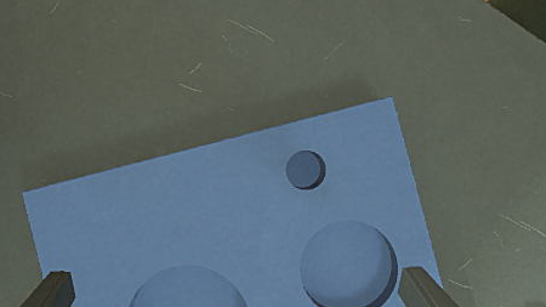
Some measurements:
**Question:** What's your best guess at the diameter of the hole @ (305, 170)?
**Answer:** 1.7 centimetres

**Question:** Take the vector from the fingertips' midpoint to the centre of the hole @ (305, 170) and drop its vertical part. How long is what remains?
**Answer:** 4.3 centimetres

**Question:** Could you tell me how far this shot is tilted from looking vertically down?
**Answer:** 4 degrees

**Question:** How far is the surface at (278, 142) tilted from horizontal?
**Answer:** 0 degrees

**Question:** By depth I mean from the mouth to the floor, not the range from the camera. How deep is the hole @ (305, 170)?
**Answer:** 1.3 centimetres

